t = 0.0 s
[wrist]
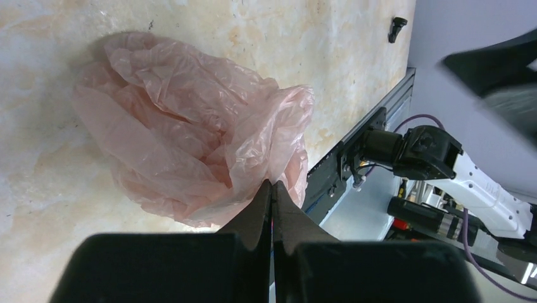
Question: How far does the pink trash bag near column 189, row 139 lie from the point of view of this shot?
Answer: roughly 15.3 centimetres

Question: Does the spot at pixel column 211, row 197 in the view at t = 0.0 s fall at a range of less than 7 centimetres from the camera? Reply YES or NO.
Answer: NO

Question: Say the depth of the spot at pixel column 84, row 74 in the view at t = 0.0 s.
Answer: roughly 15.1 centimetres

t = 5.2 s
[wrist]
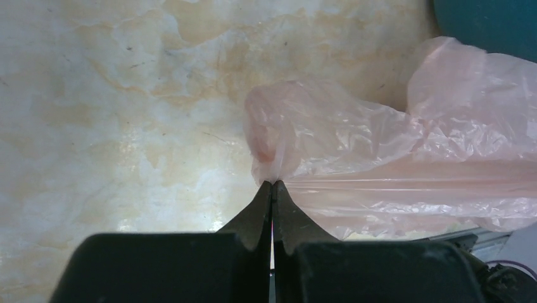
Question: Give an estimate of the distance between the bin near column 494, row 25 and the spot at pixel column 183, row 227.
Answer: roughly 29.4 centimetres

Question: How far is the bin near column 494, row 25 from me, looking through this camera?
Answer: roughly 20.0 centimetres

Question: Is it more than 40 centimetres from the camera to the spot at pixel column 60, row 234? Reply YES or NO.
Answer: NO

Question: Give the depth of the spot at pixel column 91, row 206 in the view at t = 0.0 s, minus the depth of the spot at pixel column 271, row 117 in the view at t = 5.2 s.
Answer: 2.8 centimetres

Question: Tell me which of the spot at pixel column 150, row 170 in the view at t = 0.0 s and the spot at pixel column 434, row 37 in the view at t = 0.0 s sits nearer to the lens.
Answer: the spot at pixel column 150, row 170 in the view at t = 0.0 s

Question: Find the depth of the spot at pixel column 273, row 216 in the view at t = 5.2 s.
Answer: roughly 9.6 centimetres

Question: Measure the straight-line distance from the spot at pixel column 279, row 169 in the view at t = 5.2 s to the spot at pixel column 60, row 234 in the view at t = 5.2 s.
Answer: roughly 17.5 centimetres

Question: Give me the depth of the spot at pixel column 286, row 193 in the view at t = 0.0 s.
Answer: roughly 12.3 centimetres

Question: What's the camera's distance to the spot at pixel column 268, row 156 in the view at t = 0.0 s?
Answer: roughly 13.9 centimetres

